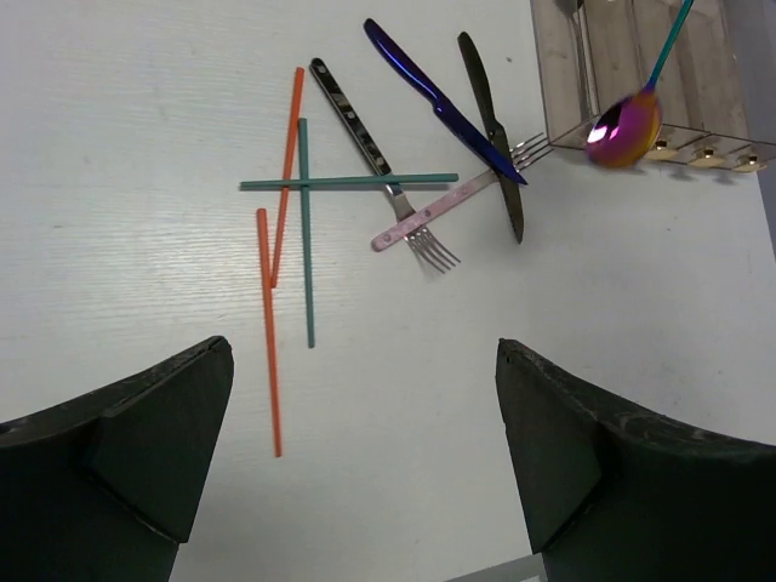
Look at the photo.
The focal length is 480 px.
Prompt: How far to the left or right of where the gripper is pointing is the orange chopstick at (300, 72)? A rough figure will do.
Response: Left by 0.06 meters.

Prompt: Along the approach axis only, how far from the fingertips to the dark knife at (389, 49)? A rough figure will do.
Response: 0.37 meters.

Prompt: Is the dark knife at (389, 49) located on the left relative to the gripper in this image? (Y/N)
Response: N.

